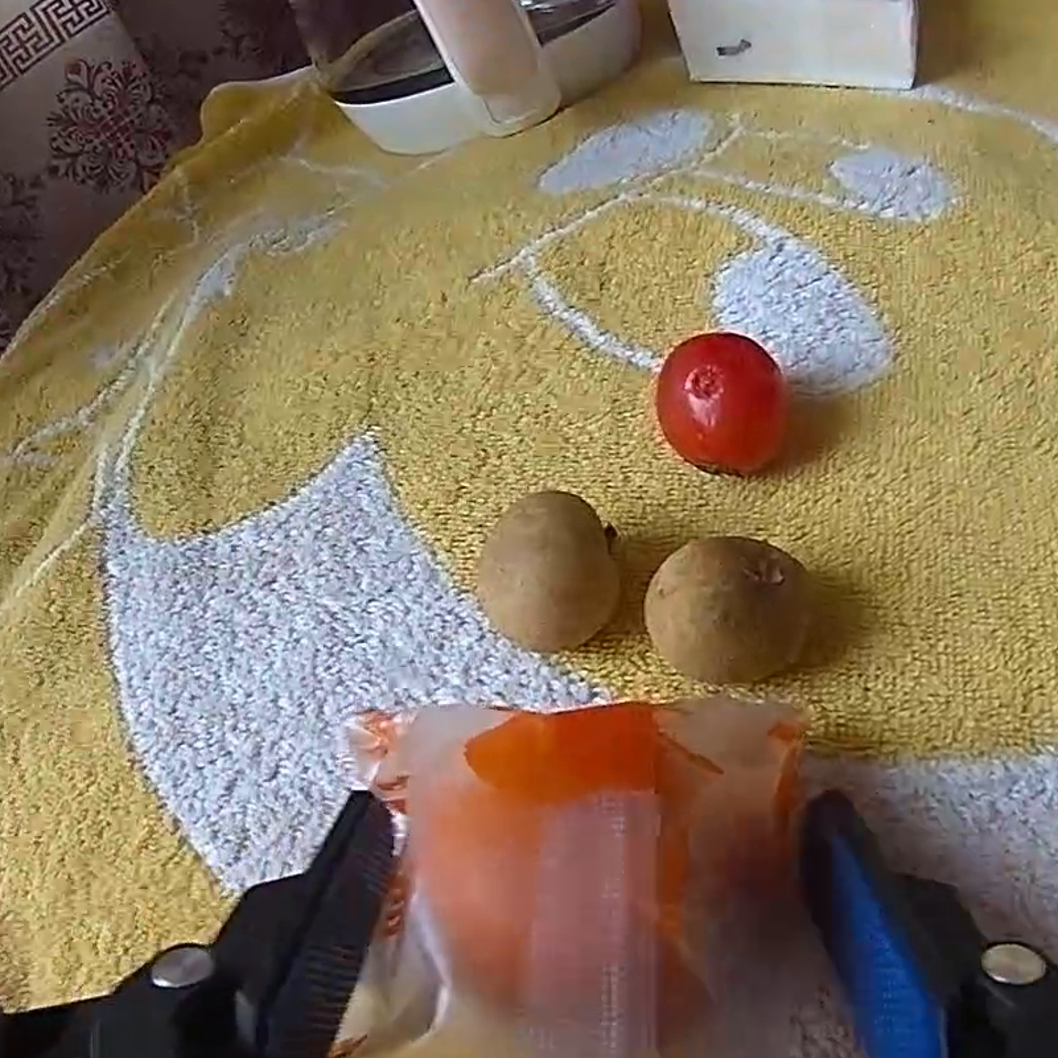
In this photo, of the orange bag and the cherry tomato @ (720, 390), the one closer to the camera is the orange bag.
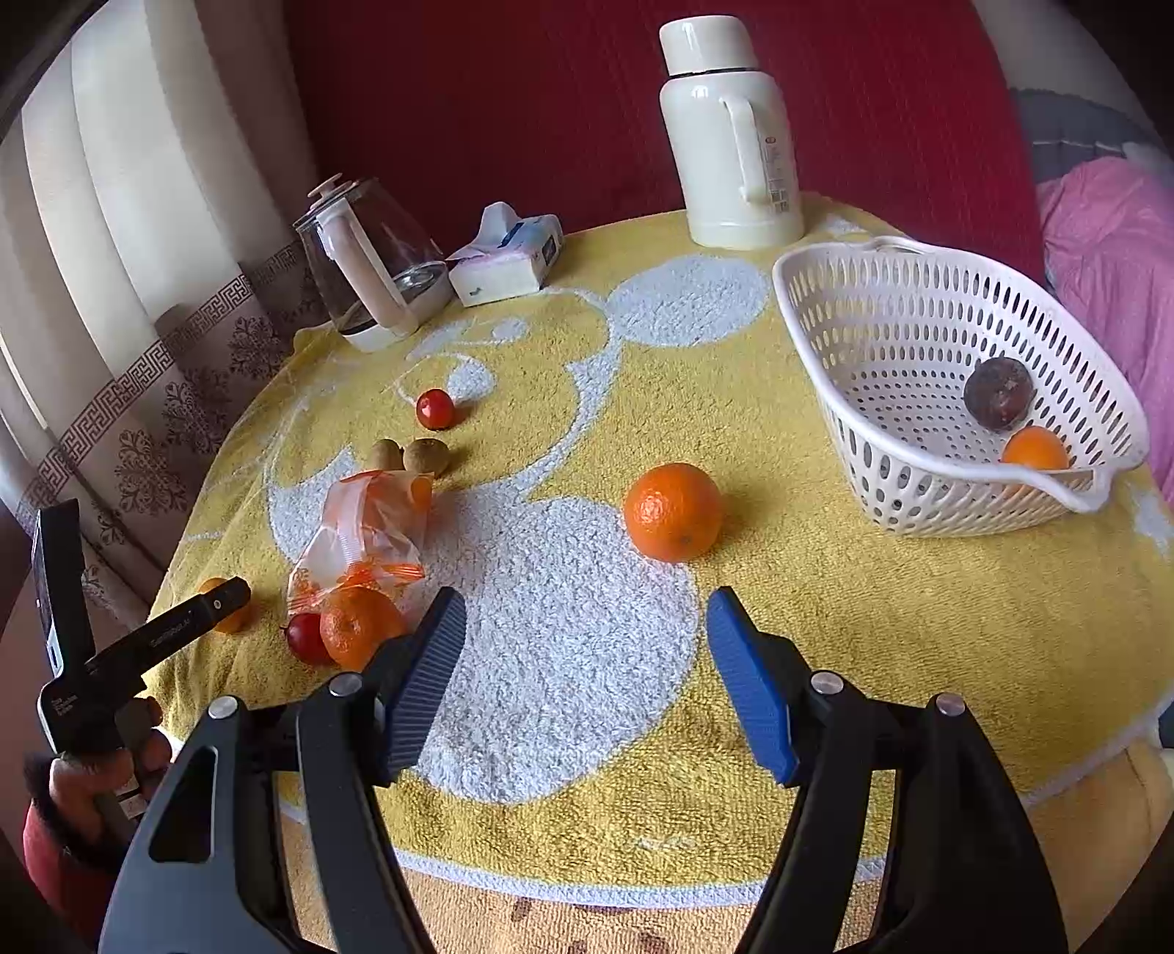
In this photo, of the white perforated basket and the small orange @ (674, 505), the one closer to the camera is the small orange.
